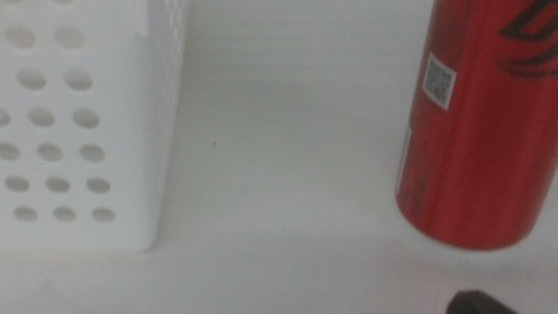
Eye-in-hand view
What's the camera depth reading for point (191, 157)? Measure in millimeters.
328
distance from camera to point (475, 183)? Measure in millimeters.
269
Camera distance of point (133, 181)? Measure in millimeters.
252
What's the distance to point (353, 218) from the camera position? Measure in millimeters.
301
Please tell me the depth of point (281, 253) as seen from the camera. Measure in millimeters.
283
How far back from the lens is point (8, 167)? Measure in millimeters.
246
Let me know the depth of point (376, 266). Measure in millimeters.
280
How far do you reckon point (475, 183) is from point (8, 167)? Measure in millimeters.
166
